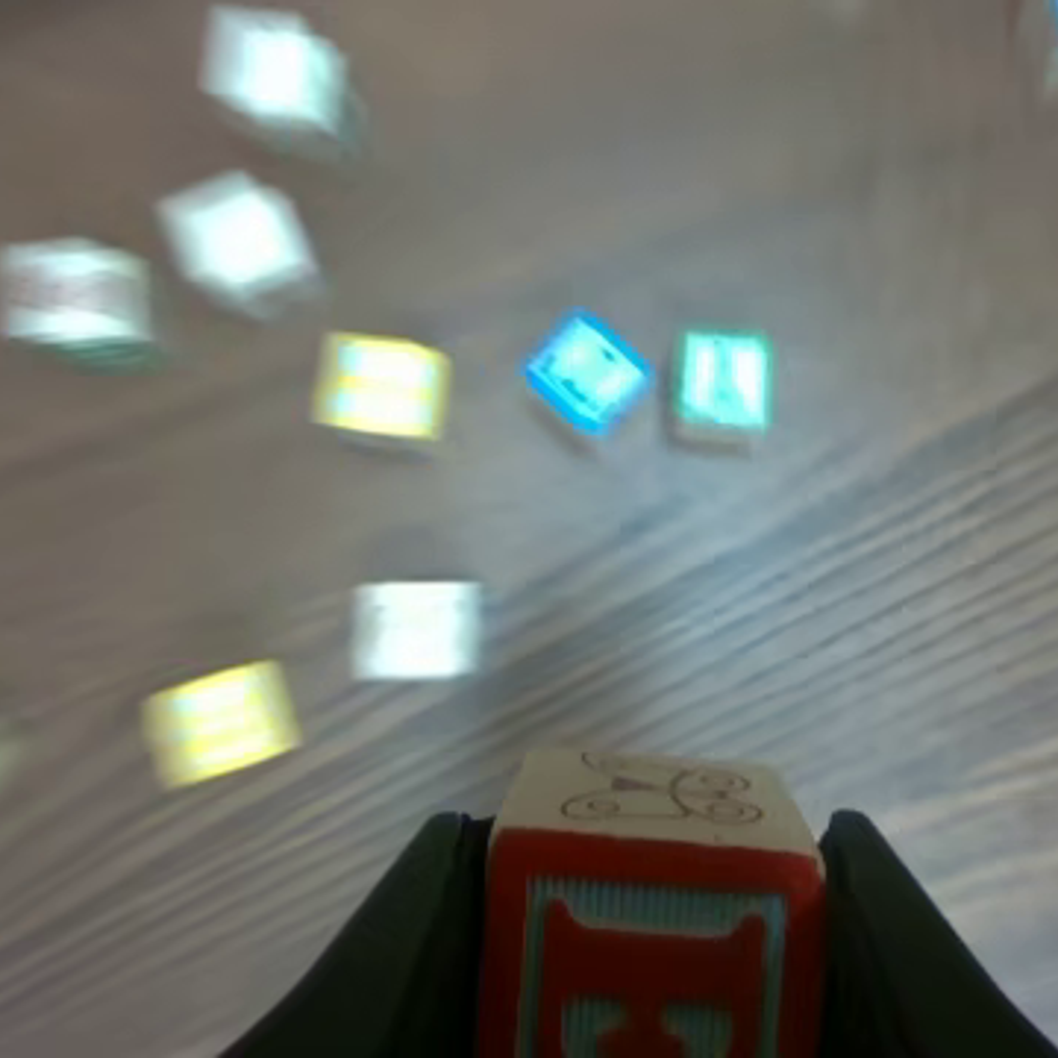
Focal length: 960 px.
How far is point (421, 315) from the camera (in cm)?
35.2
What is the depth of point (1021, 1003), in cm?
32.5
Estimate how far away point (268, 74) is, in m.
0.33
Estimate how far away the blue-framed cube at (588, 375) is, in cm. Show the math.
True size ≈ 3.7 cm
Edge pixels: (547, 338), (626, 409)
Apparent size = √((626 - 547)² + (409 - 338)²) = 106 px
Distance from the camera = focal length · true size / apparent size = 960 · 3.7 / 106 = 33.5 cm
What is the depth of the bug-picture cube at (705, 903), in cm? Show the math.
True size ≈ 2.8 cm
Edge pixels: (486, 903), (824, 903)
Apparent size = 824 - 486 = 338 px
Distance from the camera = focal length · true size / apparent size = 960 · 2.8 / 338 = 8.0 cm
